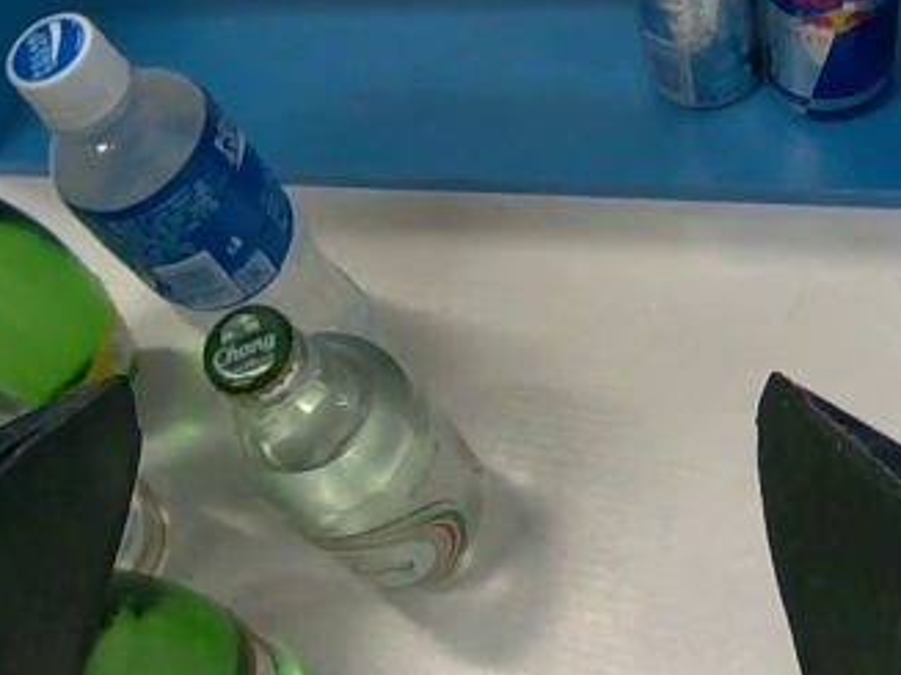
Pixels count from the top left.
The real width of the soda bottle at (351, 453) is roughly 0.057 m.
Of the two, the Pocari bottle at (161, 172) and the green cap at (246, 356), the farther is the Pocari bottle.
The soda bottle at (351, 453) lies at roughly 0.324 m from the camera.
